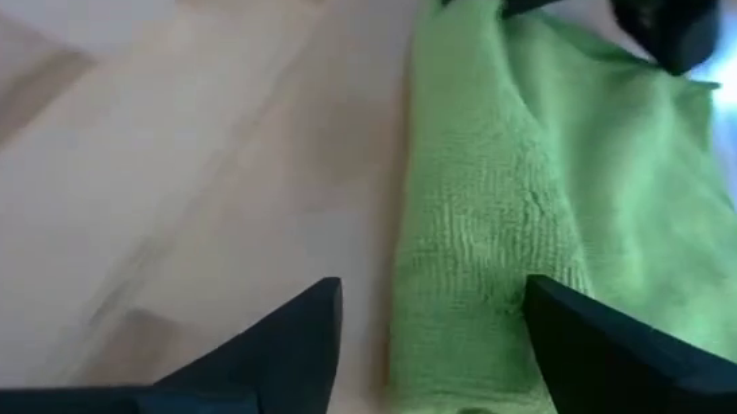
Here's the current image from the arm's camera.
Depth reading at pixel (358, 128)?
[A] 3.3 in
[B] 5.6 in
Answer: [B] 5.6 in
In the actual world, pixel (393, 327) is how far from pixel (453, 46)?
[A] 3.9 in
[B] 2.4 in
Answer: [A] 3.9 in
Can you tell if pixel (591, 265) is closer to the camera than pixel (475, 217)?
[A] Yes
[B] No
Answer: [B] No
